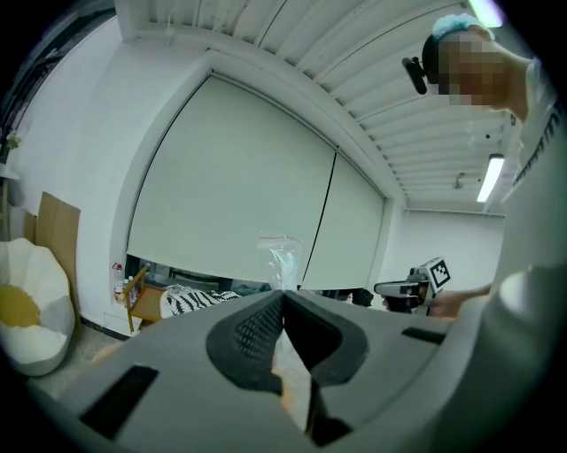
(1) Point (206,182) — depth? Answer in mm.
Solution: 955 mm.
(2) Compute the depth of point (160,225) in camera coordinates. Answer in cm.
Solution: 81.3 cm.
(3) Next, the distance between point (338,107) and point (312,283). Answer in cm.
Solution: 219.5 cm.
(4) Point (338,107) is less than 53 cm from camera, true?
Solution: No.
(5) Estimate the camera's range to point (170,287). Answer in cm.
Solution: 69.3 cm.
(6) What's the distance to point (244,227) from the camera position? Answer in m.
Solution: 1.136 m.
